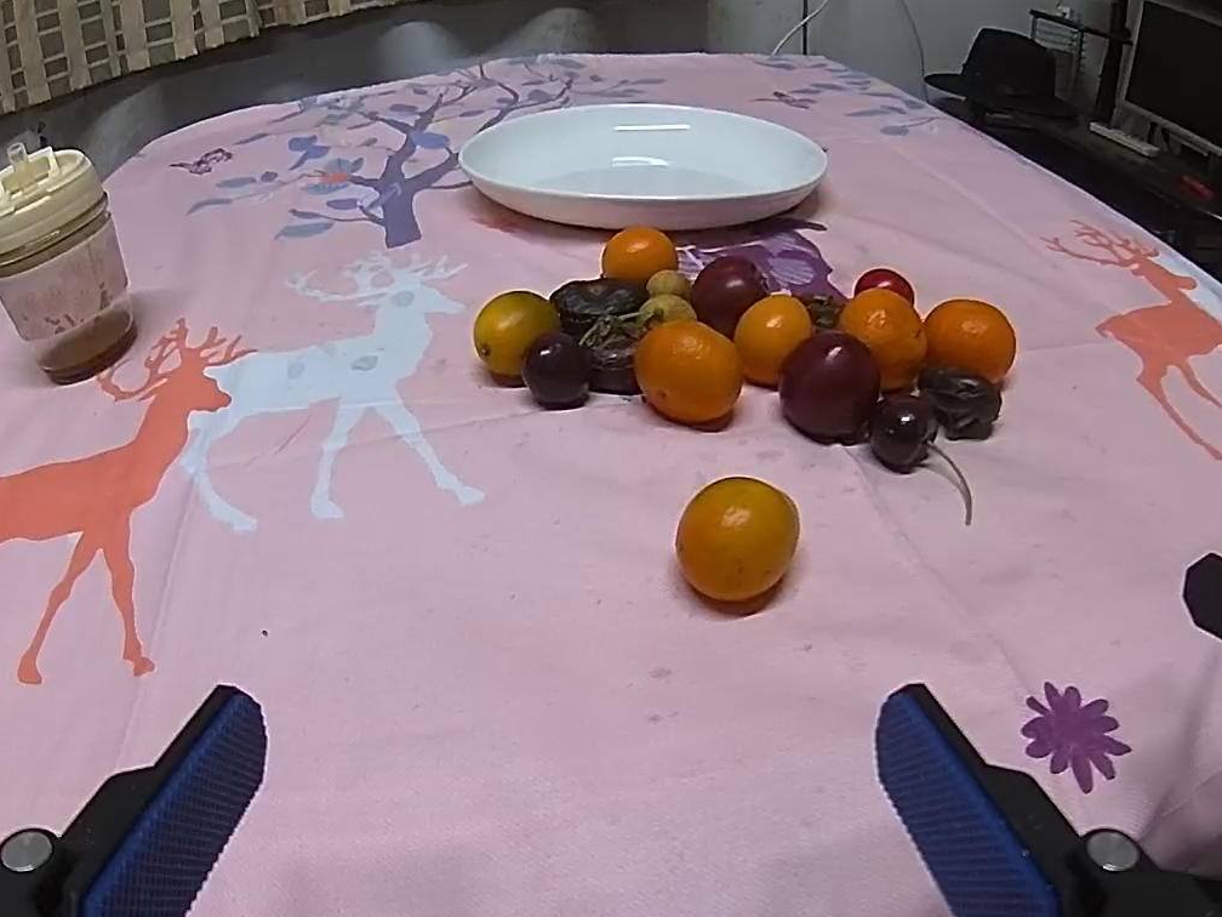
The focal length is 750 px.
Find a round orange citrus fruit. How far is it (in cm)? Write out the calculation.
Position in the image: (737, 534)
Opposite edges: (712, 599), (759, 480)
Size in pixels = √((759 − 712)² + (599 − 480)²) = 128 px
Actual size ≈ 3.7 cm
Distance = focal length × actual size / size in pixels = 750 × 3.7 / 128 = 21.7 cm
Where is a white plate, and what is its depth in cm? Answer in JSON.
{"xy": [610, 166], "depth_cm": 52.5}
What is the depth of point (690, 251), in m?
0.406
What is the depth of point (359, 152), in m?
0.599
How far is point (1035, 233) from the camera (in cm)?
43.0
